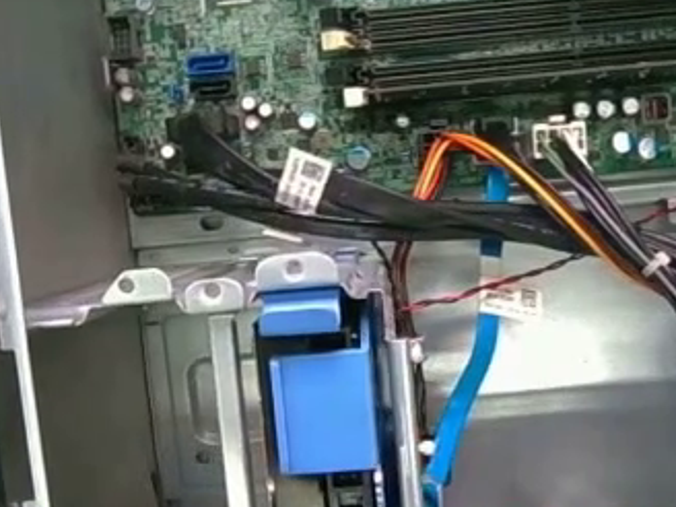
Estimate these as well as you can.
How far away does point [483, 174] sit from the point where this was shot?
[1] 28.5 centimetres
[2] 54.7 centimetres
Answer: [1]
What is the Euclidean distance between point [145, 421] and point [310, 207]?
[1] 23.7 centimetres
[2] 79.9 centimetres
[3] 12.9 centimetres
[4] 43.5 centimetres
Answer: [3]
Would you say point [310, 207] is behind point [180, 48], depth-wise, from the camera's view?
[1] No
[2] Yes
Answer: [1]
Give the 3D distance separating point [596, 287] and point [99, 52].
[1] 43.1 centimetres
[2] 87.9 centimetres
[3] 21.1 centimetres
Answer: [3]
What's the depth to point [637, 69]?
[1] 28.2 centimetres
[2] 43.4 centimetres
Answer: [1]
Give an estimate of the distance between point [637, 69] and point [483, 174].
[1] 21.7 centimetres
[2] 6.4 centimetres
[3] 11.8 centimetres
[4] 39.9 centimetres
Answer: [2]
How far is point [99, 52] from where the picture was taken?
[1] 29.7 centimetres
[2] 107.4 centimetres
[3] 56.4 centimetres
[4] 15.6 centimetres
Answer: [1]
